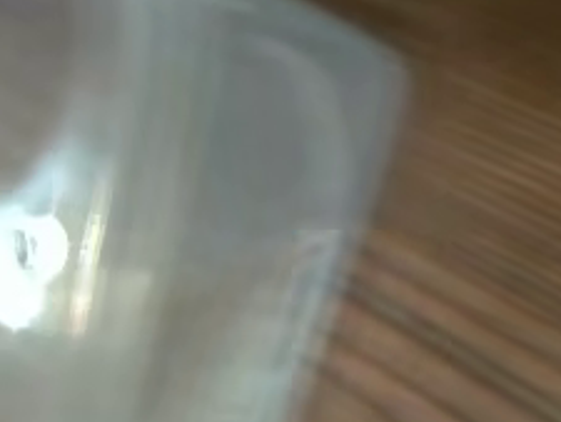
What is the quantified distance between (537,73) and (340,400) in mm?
82

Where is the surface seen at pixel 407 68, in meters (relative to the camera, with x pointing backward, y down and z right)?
(-0.168, -0.030, 0.027)

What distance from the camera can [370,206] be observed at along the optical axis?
0.573ft

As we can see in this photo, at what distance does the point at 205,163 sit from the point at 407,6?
0.060m

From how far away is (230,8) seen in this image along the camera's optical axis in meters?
0.187

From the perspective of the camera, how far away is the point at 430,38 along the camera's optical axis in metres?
0.165

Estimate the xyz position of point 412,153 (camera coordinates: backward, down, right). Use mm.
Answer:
(-169, -12, 28)

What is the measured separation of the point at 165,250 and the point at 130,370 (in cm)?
3.4

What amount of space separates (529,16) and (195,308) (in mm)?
102

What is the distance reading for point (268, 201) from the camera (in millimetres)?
187

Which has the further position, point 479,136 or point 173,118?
point 173,118

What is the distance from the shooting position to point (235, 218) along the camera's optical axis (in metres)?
0.191

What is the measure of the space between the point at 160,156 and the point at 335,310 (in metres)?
0.058

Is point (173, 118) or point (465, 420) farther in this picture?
point (173, 118)

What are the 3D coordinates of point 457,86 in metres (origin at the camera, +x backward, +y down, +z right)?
(-0.163, -0.025, 0.036)

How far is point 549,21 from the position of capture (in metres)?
0.154

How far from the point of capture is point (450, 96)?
16.4 centimetres

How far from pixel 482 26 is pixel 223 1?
0.062 metres

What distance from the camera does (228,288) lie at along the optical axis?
0.194m

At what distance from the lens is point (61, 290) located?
22.0 cm
